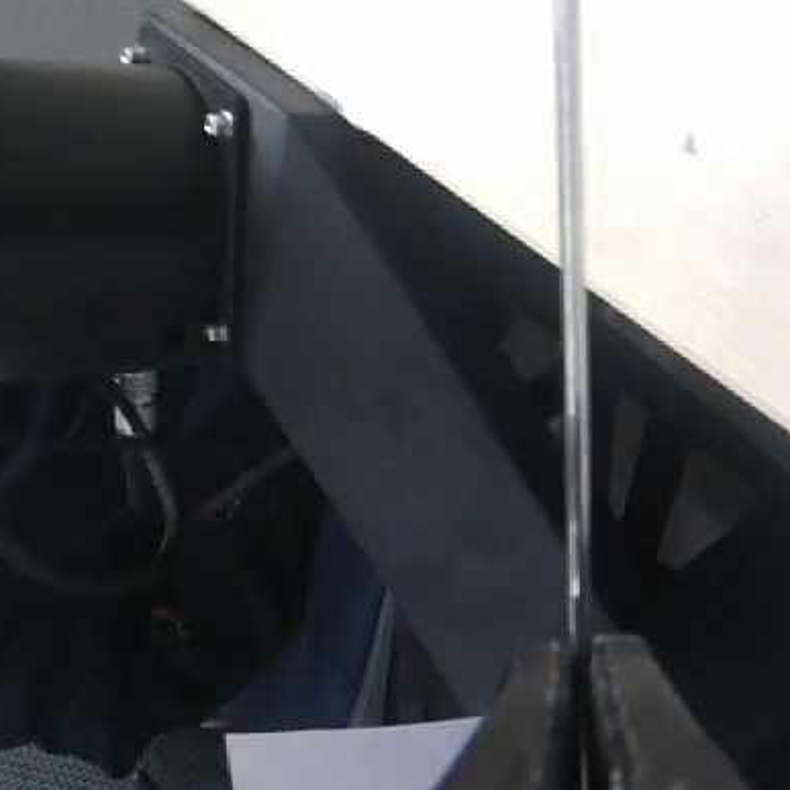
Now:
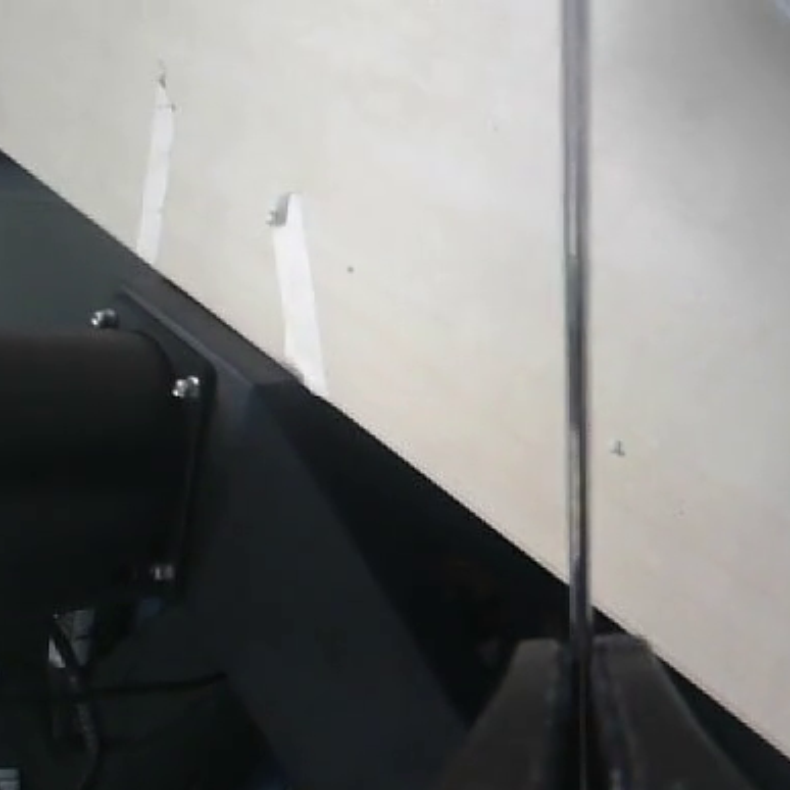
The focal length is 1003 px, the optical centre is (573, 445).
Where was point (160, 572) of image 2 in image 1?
[214, 333]
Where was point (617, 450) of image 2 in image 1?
[688, 146]
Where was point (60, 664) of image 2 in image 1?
[128, 431]
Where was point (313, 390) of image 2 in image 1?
[352, 120]
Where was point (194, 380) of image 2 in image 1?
[227, 115]
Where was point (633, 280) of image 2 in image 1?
out of view
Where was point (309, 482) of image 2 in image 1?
[354, 227]
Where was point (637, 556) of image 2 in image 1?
[710, 275]
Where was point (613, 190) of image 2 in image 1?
out of view
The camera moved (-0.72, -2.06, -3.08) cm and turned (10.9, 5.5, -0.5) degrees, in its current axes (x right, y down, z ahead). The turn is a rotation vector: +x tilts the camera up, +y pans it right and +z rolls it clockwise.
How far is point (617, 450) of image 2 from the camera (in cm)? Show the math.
Same point in image 1: (688, 146)
Lens distortion: small
Corrected for the turn = (688, 146) rotated by (-10.9, -5.5, 0.5) degrees = (590, 347)
Shift in y = 347 - 450 = -103 px
Pixels from centre = 347 - 445 = -98 px
Depth = (focal length * move down - pixels from centre * move ahead) / shift = (1003 * (-2.06) - (-98) * (-3.08)) / (-103) = (-2066.18 - 301.84) / (-103) = -2368.02 / (-103) = 23.0 cm
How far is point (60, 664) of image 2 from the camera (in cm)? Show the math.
Same point in image 1: (128, 431)
Lens distortion: small
Corrected for the turn = (128, 431) rotated by (-10.9, -5.5, 0.5) degrees = (-2, 623)
Shift in x = -2 - 60 = -62 px
Pixels from centre = -2 - 573 = -575 px
Depth = (focal length * move right - pixels from centre * move ahead) / shift = (1003 * (-0.72) - (-575) * (-3.08)) / (-62) = (-722.16 - 1771) / (-62) = -2493.16 / (-62) = 40.2 cm
